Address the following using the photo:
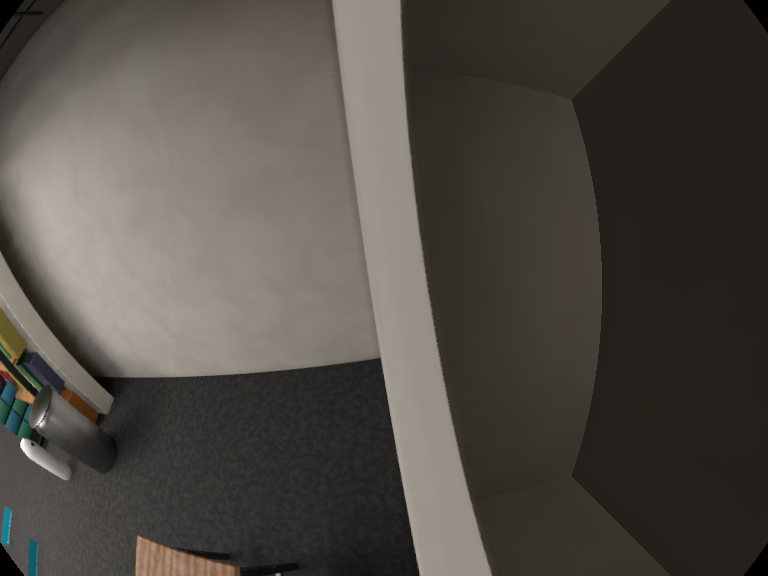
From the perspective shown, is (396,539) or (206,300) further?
(206,300)

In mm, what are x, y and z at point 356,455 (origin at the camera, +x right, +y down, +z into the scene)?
(-187, 1139, 1647)

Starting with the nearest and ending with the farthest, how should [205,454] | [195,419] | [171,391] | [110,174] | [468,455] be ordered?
[468,455] → [110,174] → [205,454] → [195,419] → [171,391]

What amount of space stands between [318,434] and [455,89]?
6.814ft

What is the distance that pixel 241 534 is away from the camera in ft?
3.769

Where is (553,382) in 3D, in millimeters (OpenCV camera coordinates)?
(107, 60, 146)

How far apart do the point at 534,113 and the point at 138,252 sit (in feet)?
6.923

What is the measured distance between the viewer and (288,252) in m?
1.547

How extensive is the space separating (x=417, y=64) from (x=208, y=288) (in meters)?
1.827

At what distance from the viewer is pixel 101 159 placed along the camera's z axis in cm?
89.6

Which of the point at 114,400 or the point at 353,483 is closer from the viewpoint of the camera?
the point at 353,483

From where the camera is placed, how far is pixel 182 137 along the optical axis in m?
1.006

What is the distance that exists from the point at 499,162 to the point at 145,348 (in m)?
2.950

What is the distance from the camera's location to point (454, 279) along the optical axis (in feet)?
1.092

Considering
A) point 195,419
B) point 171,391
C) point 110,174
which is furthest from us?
point 171,391

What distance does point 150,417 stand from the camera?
5.875 feet

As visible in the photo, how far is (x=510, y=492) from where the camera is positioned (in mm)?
204

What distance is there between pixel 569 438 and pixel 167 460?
272.1 cm

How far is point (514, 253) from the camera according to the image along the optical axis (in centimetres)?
18.1

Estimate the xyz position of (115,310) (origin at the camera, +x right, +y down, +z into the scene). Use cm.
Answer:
(-227.8, 19.1, 156.6)

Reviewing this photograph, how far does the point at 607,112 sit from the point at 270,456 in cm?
222.3

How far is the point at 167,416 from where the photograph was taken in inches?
71.85
